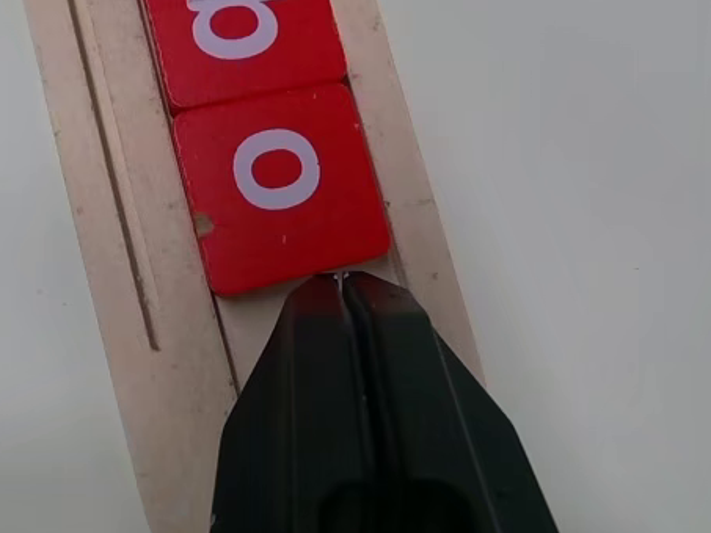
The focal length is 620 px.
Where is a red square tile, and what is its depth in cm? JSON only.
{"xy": [278, 174], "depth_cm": 10.6}
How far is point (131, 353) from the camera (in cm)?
10.6
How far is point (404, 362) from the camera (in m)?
0.069
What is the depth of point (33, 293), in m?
0.114
